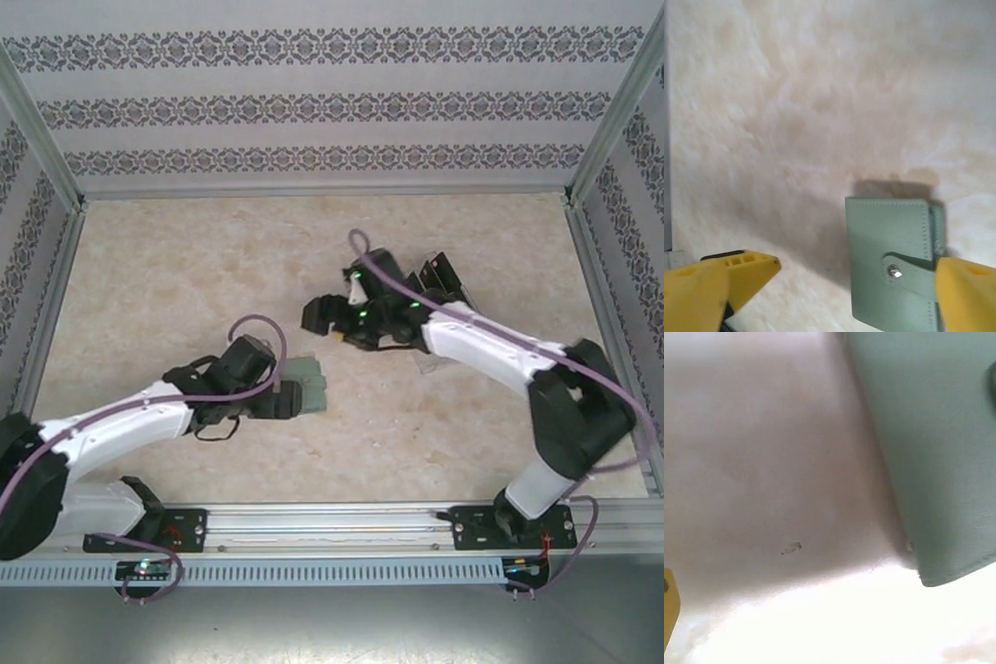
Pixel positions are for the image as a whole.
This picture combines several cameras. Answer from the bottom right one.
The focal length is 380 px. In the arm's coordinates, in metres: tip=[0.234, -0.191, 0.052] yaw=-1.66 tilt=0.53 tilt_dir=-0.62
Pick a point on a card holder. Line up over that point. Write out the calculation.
Card holder: at (966, 418)
Spot straight below the gripper: (831, 546)
Offset right in the picture: about 0.040 m
Offset up in the picture: about 0.045 m
Picture right, in the arm's axes = (cos(yaw), sin(yaw)) = (cos(-1.66), sin(-1.66)) = (-0.089, -0.996)
Picture up, in the arm's axes = (-sin(yaw), cos(yaw)) = (0.996, -0.089)
Move = offset right * picture right + offset up * picture up = 0.040 * (-0.089, -0.996) + 0.045 * (0.996, -0.089) = (0.041, -0.044) m
New position = tip + move = (0.234, -0.191) + (0.041, -0.044) = (0.275, -0.235) m
Length of the move = sqrt(0.041^2 + (-0.044)^2) = 0.060 m
Already lined up (within 0.02 m)? 0.060 >= 0.02, so no
